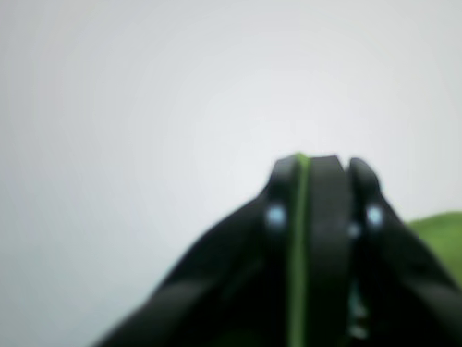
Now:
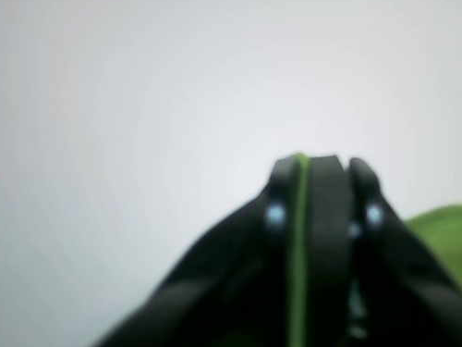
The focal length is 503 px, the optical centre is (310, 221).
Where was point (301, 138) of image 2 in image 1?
[305, 129]
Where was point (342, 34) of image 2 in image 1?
[351, 15]
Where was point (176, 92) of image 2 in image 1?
[168, 75]
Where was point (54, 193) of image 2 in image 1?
[31, 185]
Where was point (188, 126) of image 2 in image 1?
[181, 113]
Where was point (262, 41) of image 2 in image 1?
[264, 20]
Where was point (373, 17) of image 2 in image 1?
out of view
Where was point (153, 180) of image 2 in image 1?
[142, 173]
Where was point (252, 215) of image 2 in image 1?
on the gripper
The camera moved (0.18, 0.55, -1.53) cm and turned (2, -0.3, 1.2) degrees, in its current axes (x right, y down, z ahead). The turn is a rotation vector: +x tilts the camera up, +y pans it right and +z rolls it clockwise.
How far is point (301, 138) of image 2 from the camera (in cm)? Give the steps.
In image 1: (305, 129)
Lens distortion: small
Without the rotation = (305, 129) rotated by (-2, 0.3, -1.2) degrees = (306, 147)
Disparity in y = 147 - 138 = 9 px, too small to triangulate
Estimated depth: about 18.9 cm
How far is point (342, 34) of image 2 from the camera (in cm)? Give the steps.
In image 1: (351, 15)
Lens distortion: small
Without the rotation = (351, 15) rotated by (-2, 0.3, -1.2) degrees = (349, 34)
Disparity in x = 349 - 342 = 7 px, too small to triangulate
Estimated depth: about 20.6 cm
